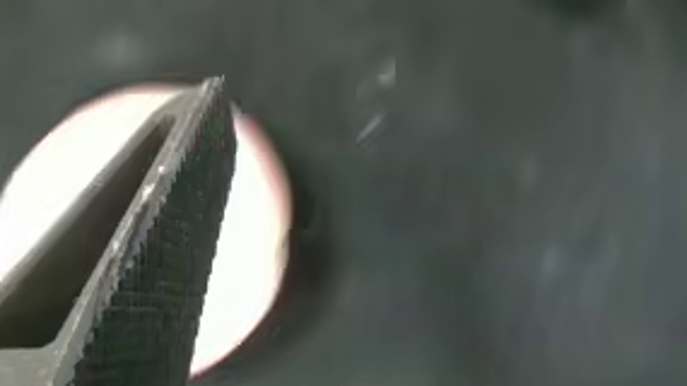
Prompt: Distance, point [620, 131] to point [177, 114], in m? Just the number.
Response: 0.16

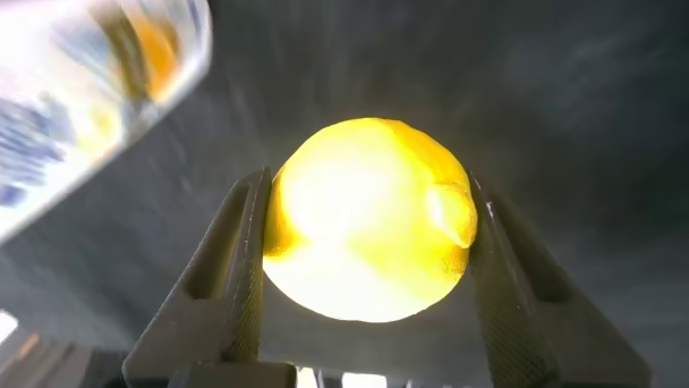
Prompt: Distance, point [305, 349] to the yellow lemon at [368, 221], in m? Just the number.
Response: 0.32

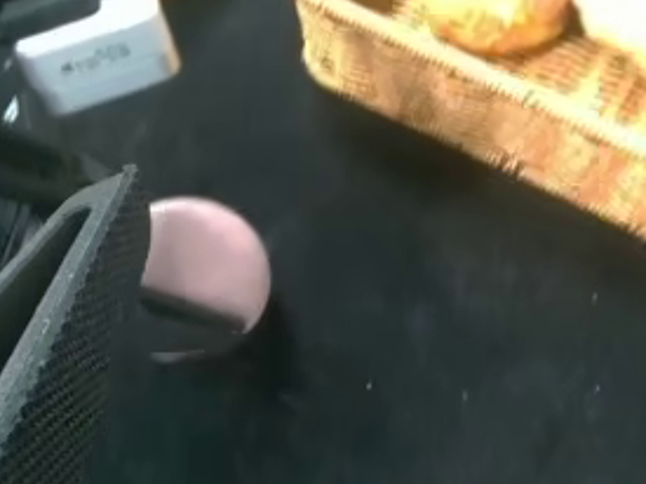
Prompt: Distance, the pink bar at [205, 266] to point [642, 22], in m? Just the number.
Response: 0.22

